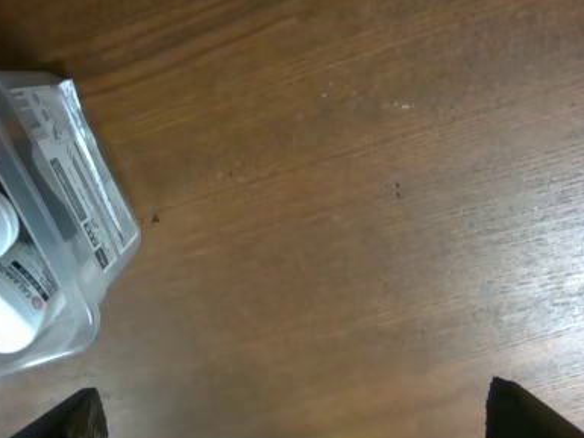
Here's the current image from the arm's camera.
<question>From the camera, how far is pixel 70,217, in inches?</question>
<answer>Around 8.4 in</answer>
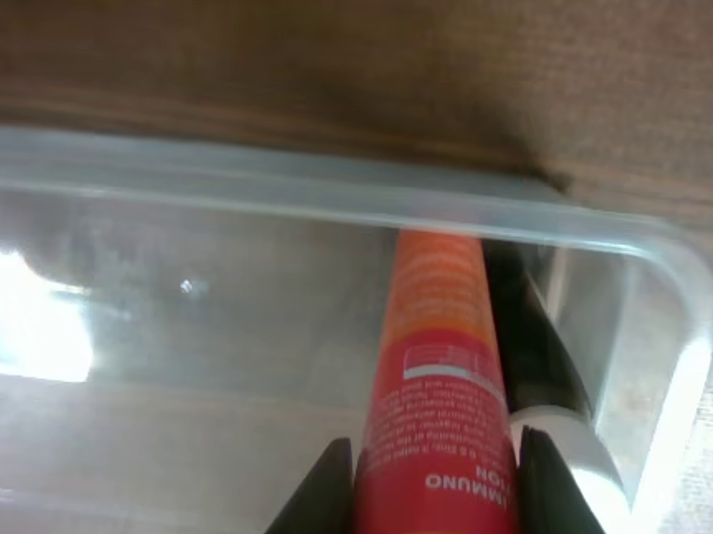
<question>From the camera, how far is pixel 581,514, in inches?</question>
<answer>Around 2.5 in</answer>
